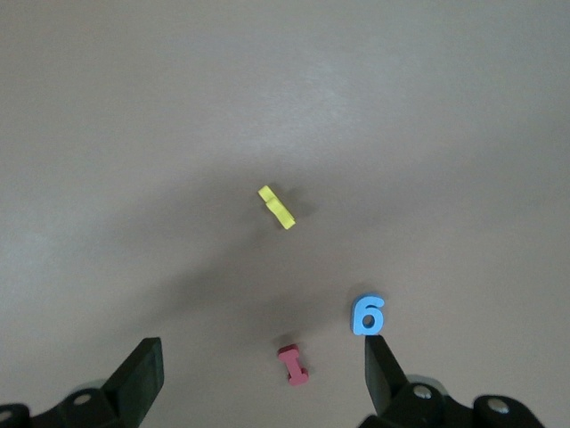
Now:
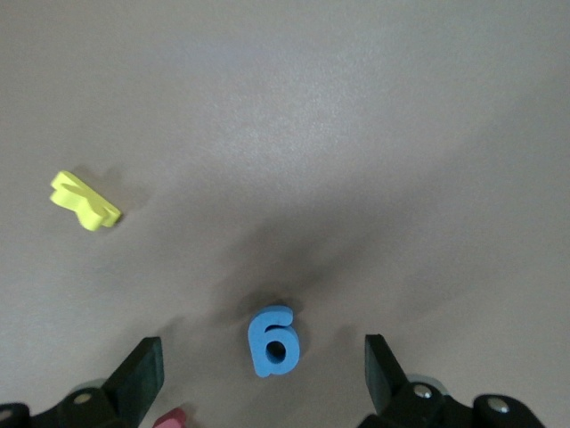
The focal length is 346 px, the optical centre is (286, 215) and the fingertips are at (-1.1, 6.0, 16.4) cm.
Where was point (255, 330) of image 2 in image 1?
[359, 306]
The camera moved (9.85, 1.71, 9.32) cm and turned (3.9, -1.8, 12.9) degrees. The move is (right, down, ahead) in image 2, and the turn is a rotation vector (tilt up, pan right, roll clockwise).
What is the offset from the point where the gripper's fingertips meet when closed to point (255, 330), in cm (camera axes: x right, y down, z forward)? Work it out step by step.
Match in image 1: (359, 306)
Lens distortion: small
With the camera's turn undone = (359, 306) rotated by (-3.9, 1.8, -12.9) degrees = (394, 312)
Disparity in x = 394 - 255 = 139 px
Pixels from centre = 394 - 286 = 108 px
Depth = (focal length * move right - pixels from centre * move ahead) / disparity = (346 * 9.85 - 108 * 9.32) / 139 = (3408.1 - 1006.56) / 139 = 2401.54 / 139 = 17.3 cm
Right of the camera = (x - centre x) * depth / focal length = (255 - 286) * 17.3 / 346 = -1.6 cm
Down from the camera = (y - centre y) * depth / focal length = (330 - 215) * 17.3 / 346 = 5.8 cm
From the fingertips = (right, down, depth) - fingertips = (-1.6, 5.8, 17.3) - (-1.1, 6.0, 16.4) = (-0.5, -0.2, 0.9) cm
Between the fingers? maybe
